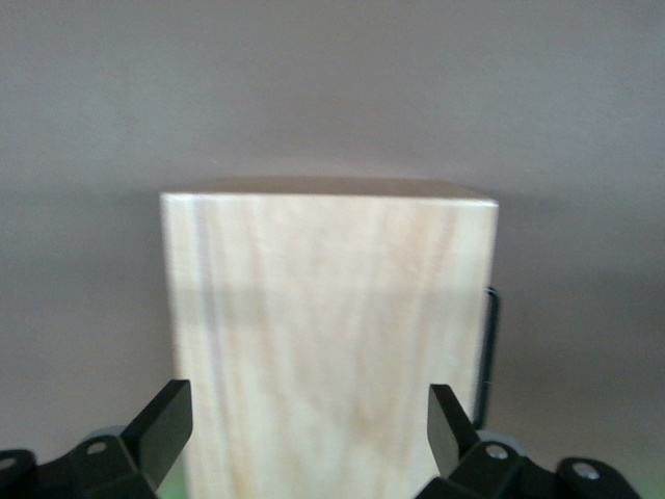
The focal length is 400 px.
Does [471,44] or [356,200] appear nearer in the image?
[356,200]

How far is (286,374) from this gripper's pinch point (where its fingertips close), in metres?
0.191

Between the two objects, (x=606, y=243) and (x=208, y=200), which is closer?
(x=208, y=200)

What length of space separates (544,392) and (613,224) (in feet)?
0.843

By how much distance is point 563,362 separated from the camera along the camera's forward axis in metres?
0.575

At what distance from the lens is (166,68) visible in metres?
0.488

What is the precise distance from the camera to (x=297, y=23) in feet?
1.559

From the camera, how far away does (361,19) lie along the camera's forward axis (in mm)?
474

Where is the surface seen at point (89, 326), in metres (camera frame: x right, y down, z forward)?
(-0.351, 0.104, 0.571)

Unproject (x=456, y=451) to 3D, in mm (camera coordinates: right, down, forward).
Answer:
(35, 57, 116)

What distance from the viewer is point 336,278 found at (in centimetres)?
32.6

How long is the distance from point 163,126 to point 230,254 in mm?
278

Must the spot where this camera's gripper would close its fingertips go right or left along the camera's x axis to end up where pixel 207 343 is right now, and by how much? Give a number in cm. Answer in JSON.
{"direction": "left", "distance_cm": 9.9}

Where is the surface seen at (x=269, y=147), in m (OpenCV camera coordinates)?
(-0.084, -0.135, 0.509)

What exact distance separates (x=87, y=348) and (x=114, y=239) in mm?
173

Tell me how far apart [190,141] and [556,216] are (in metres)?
0.483

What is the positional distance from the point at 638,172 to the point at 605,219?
70 mm

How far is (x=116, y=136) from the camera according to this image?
20.03 inches

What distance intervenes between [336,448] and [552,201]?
405 mm

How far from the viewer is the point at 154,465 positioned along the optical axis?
0.121 meters

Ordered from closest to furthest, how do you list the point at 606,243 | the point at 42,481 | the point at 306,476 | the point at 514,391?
the point at 42,481 < the point at 306,476 < the point at 606,243 < the point at 514,391

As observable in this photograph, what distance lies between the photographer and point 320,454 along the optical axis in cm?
36.8

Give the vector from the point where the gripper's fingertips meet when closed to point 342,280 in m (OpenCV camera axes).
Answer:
(0.016, -0.041, 0.162)

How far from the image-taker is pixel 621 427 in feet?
1.968

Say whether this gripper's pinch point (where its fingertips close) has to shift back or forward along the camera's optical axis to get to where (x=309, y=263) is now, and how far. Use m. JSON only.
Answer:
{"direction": "forward", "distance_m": 0.159}

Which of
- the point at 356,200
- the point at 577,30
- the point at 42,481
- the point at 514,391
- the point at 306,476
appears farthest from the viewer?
the point at 514,391

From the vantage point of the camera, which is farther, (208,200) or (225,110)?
(225,110)
